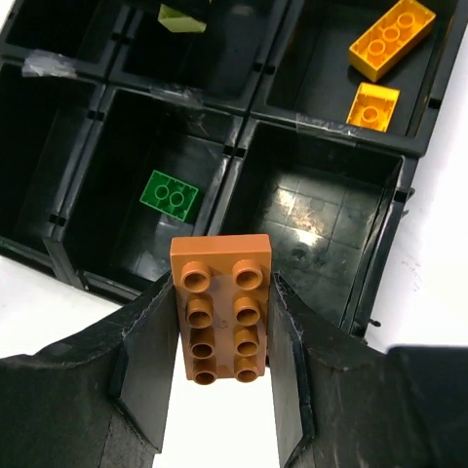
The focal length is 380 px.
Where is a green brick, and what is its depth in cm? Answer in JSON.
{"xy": [166, 194], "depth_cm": 35.1}
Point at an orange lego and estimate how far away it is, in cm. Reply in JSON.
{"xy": [402, 28], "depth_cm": 30.7}
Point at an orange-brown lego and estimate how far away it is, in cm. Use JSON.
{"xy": [222, 272], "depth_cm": 12.4}
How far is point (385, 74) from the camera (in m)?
0.326
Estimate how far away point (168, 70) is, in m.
0.354
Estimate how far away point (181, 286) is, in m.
0.127
